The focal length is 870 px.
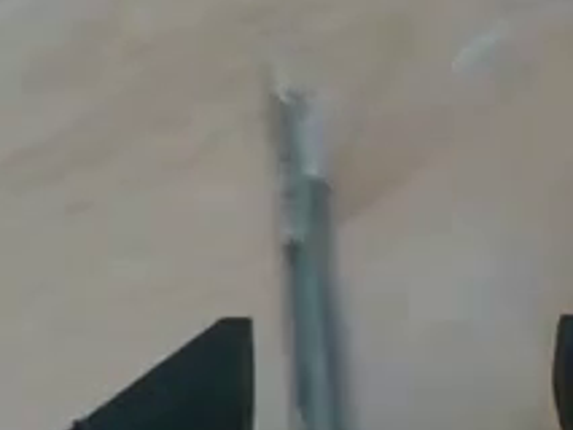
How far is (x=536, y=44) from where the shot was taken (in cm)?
18.1

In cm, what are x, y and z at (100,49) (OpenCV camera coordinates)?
(-3.5, -3.2, 16.9)

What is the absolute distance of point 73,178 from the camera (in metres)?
0.155

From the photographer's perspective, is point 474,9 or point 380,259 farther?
point 474,9

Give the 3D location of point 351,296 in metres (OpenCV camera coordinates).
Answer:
(0.011, 0.014, 0.149)

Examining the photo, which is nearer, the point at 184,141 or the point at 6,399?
the point at 6,399

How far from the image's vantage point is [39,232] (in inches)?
5.89

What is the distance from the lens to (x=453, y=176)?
16.3 cm

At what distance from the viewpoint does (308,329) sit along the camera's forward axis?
0.146 m

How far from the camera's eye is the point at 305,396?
5.52 inches

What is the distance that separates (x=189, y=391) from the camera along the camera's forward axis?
3.27 inches

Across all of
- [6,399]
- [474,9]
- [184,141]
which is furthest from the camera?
[474,9]

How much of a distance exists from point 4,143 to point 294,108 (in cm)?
5.3

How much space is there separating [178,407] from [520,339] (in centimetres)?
8.5

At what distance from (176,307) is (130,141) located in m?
0.034

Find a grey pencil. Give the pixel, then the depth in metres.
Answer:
[310,323], 0.146 metres

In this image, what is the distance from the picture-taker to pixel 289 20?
0.582 ft

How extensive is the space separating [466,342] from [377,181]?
34mm
